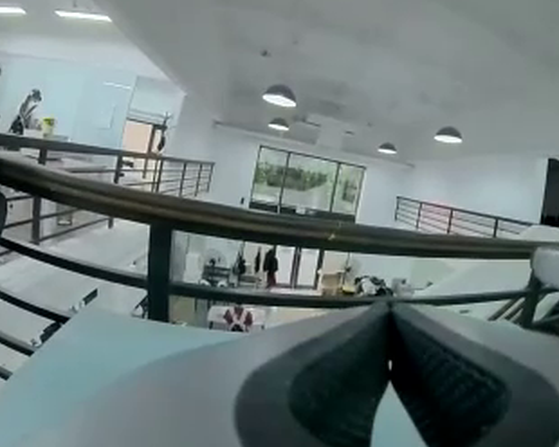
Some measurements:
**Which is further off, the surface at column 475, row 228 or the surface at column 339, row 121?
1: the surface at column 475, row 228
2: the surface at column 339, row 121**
2

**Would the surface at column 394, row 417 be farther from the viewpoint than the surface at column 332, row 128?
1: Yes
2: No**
2

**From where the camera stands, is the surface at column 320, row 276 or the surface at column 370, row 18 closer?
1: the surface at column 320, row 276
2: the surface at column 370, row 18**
2

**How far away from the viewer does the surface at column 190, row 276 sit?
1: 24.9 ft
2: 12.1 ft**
1

